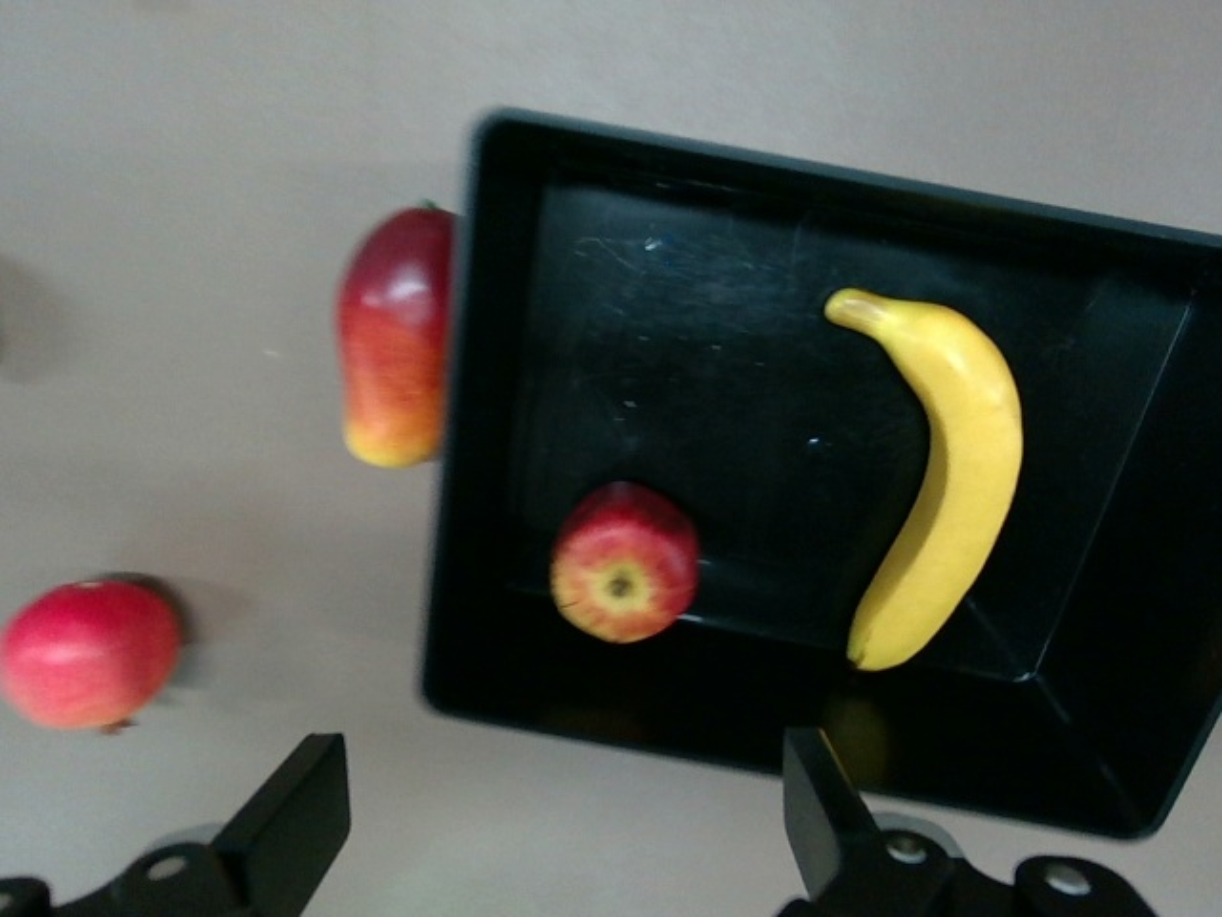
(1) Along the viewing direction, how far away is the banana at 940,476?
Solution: About 34.2 centimetres.
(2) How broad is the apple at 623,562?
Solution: About 6.9 centimetres.
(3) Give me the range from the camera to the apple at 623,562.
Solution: About 32.8 centimetres.
